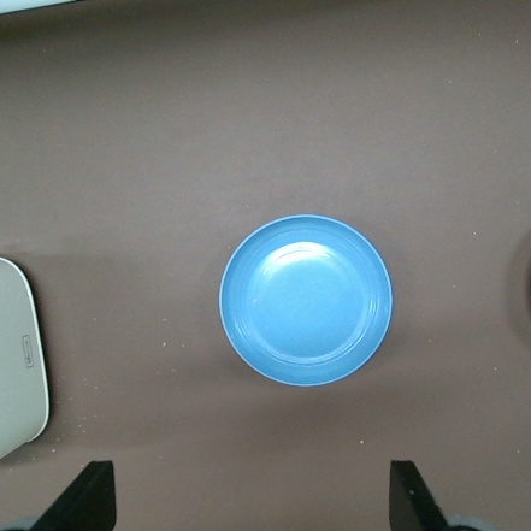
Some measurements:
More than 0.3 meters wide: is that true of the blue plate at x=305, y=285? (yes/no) no
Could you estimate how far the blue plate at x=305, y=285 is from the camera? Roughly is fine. Its depth is about 55 centimeters.
